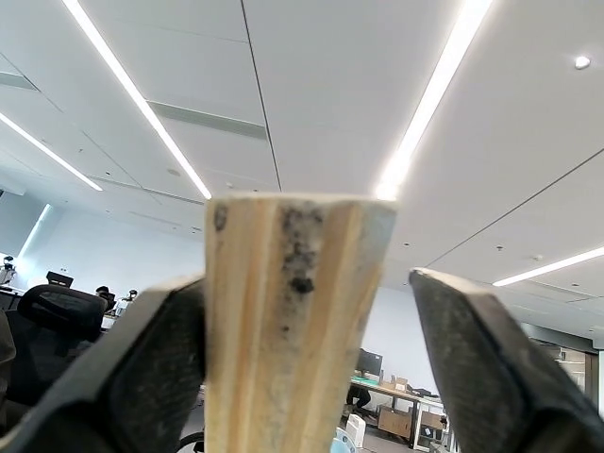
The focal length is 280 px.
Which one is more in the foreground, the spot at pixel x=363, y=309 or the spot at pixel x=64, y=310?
The spot at pixel x=363, y=309.

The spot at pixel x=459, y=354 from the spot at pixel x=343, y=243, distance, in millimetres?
37 mm.

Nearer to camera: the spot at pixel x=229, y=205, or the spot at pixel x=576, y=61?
The spot at pixel x=229, y=205.

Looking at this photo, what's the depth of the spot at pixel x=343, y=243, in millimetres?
64 mm.

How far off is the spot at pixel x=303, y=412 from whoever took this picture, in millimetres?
81 mm.

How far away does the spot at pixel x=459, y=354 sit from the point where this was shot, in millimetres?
66 mm.

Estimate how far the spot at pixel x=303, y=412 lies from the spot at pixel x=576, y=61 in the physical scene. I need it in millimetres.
2030 mm.

